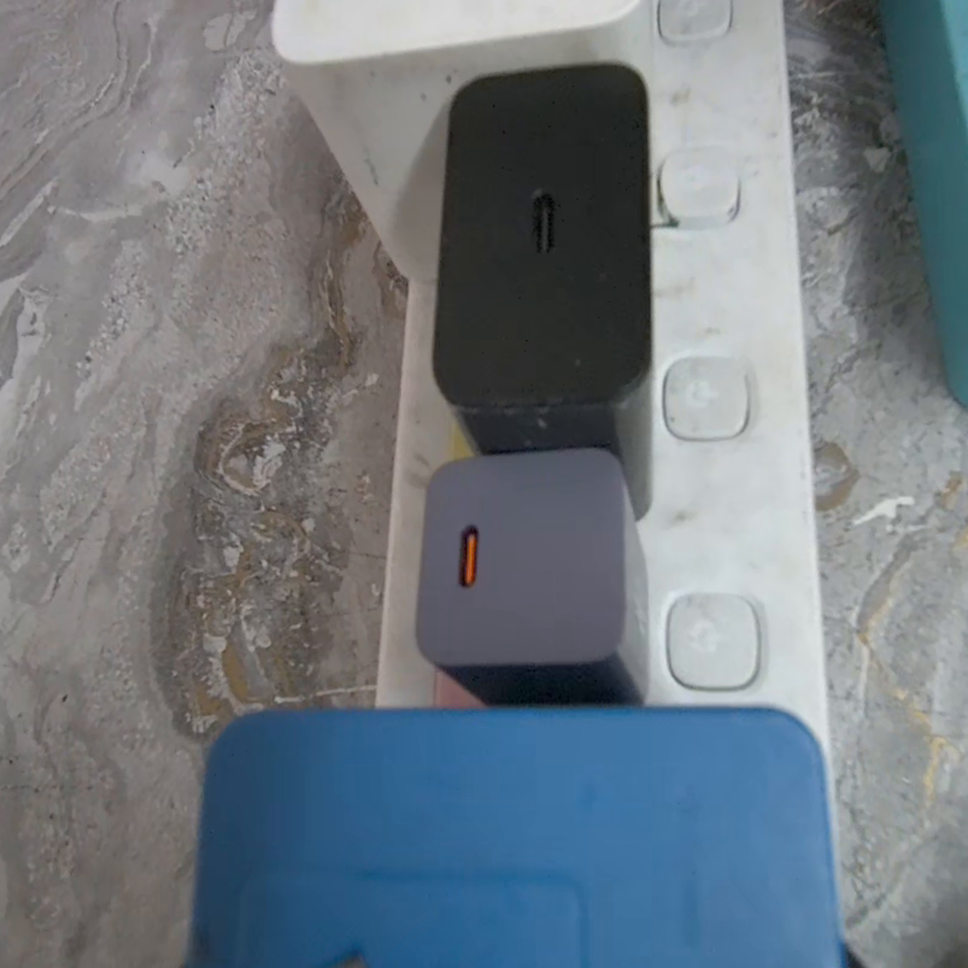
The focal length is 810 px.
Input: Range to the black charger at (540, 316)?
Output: 11.0 centimetres.
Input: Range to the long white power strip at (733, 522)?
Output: 13.7 centimetres.
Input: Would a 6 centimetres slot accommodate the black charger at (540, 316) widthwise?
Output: Yep.
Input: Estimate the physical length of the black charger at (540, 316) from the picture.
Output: 5.5 centimetres.
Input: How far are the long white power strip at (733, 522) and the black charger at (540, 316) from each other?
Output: 5.1 centimetres.
